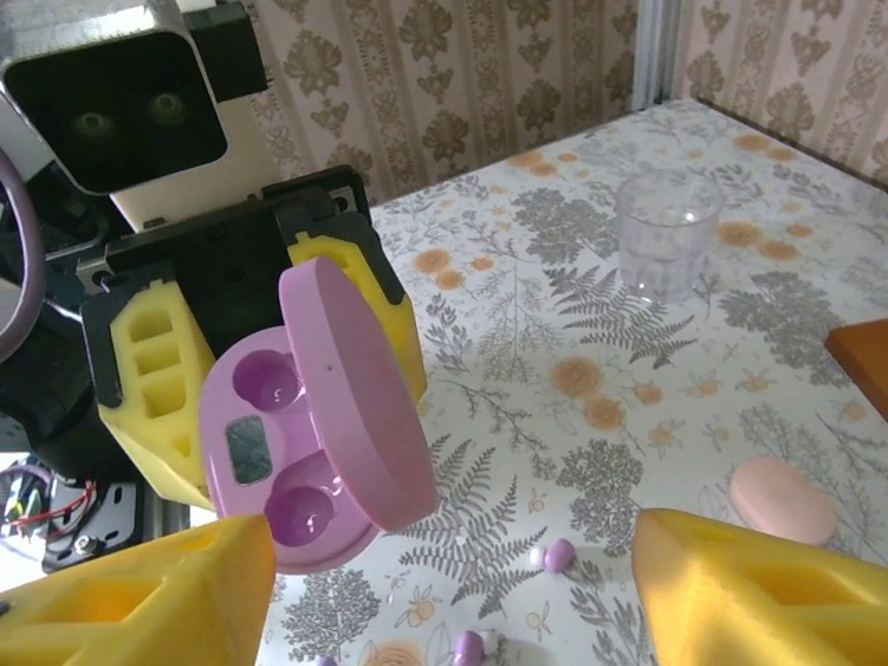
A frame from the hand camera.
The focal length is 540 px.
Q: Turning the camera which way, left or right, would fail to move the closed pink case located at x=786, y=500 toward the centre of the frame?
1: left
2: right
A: 1
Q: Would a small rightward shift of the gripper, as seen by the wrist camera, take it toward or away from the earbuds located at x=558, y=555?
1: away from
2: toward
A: 2
